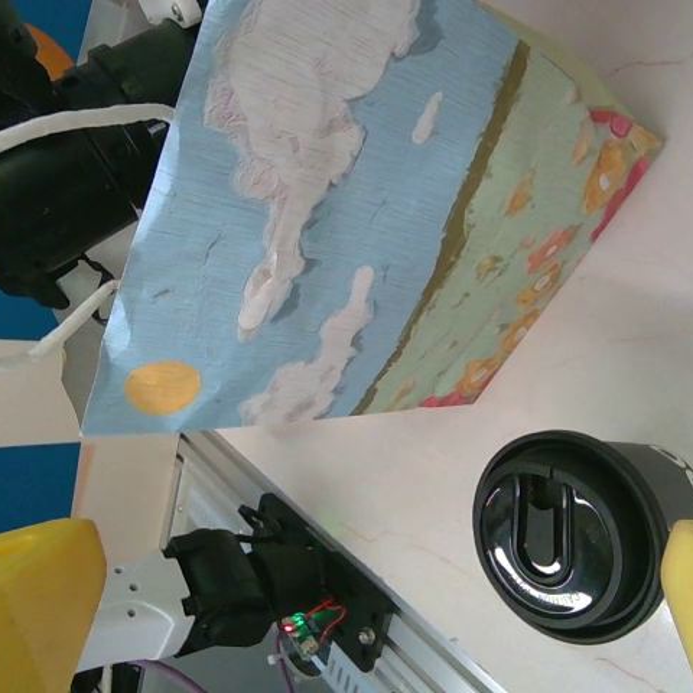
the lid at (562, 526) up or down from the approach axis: Down
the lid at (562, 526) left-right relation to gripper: Right
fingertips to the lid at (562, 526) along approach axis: 10.3 centimetres
